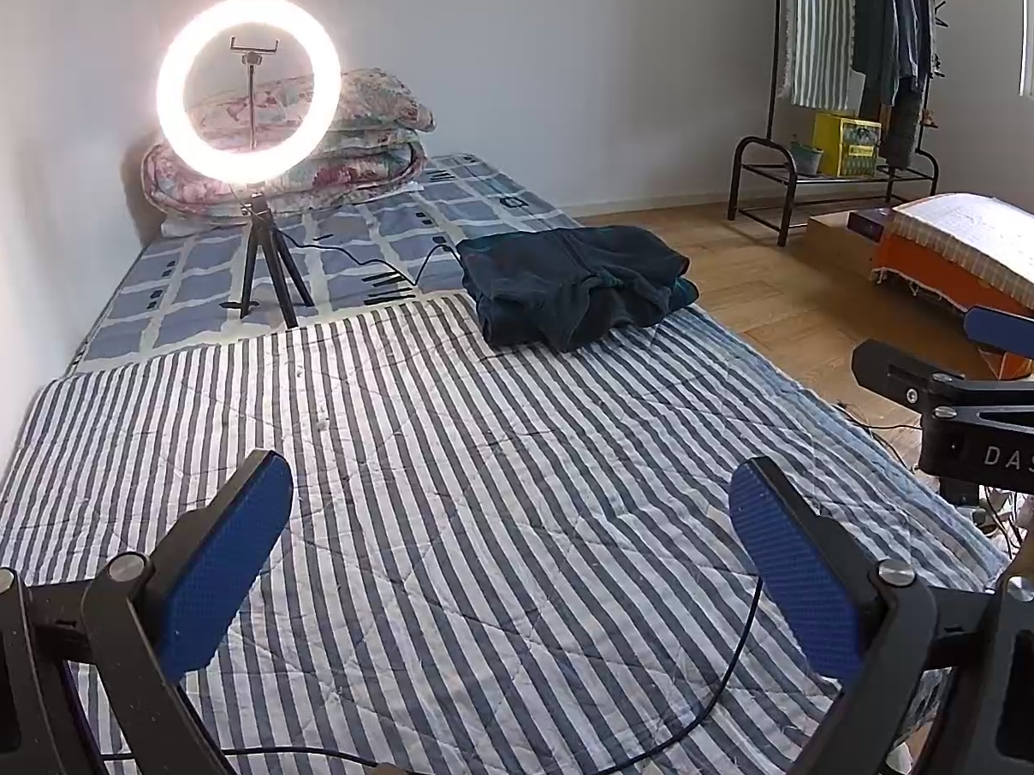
**Question:** Width of the dark navy garment greater than 6 in? Yes or no?
**Answer:** Yes.

**Question:** Between the small tripod near [262, 221] and the clothes rack, which is nearer the lens?
**Answer:** small tripod

**Question:** The striped bed cover near [509, 580] or the dark navy garment: which one is farther away from the camera?
**Answer:** dark navy garment

**Question:** How far apart are the clothes rack near [785, 174] and the dark navy garment near [561, 286] in real space, point to point? [inches] Leave out the unit.
**Answer:** 72.2

